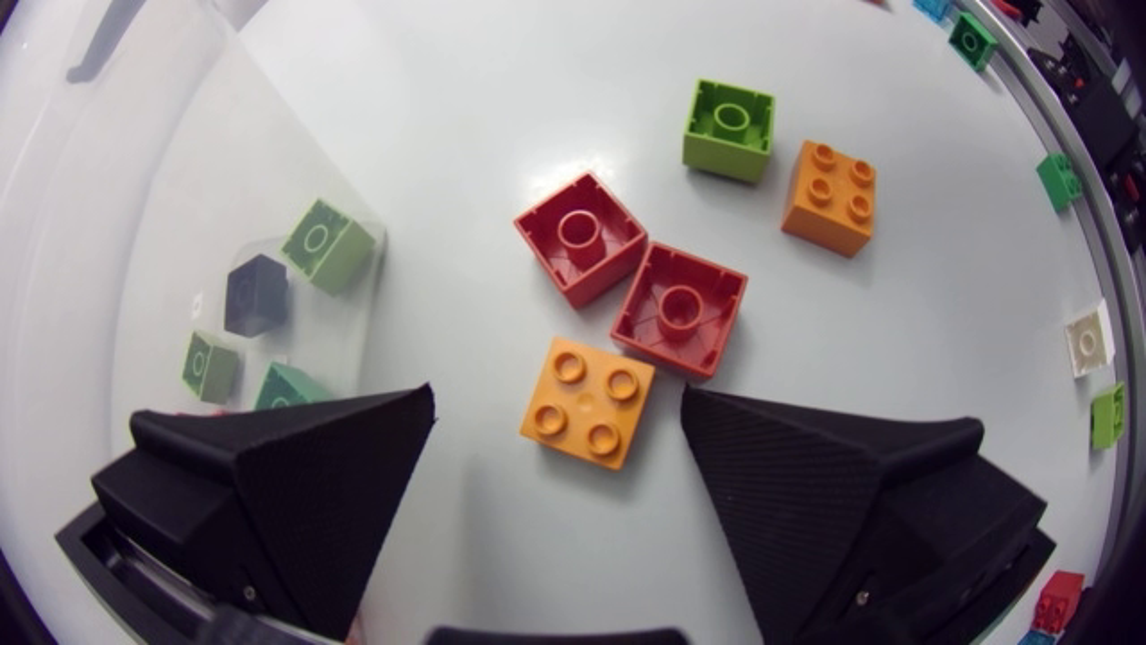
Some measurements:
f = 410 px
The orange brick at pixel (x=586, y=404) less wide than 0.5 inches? No
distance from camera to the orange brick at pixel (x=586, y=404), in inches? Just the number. 4.4
